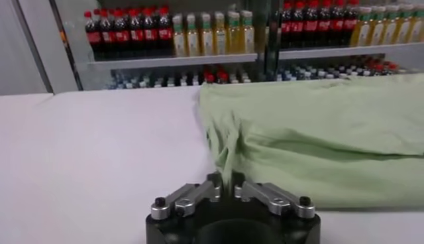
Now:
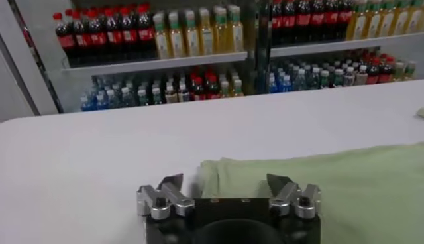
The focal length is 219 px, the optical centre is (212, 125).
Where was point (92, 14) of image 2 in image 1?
[118, 14]
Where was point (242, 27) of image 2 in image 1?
[253, 30]
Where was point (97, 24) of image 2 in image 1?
[122, 23]
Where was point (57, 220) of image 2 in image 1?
[118, 153]
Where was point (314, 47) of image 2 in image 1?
[320, 51]
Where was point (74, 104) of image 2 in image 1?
hidden
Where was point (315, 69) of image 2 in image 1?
[320, 72]
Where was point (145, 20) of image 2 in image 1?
[165, 21]
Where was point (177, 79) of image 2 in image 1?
[191, 77]
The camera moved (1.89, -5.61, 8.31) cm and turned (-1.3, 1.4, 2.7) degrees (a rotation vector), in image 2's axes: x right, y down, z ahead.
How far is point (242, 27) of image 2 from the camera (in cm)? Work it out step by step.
Same point in image 1: (253, 30)
Lens distortion: small
With the camera's turn undone = (253, 30) rotated by (1.3, -1.4, -2.7) degrees = (243, 23)
Shift in y = 23 - 27 = -4 px, too small to triangulate
Depth ~ 104.4 cm
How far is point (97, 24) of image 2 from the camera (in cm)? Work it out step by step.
Same point in image 1: (122, 23)
Lens distortion: small
With the camera's turn undone = (122, 23) rotated by (1.3, -1.4, -2.7) degrees = (110, 20)
Shift in x = 110 - 97 = 13 px
Pixels from centre = 110 - 212 = -102 px
Depth = (focal length * move right - pixels from centre * move ahead) / shift = (219 * 1.89 - (-102) * 8.31) / 13 = (413.91 - (-847.62)) / 13 = 1261.53 / 13 = 97.0 cm
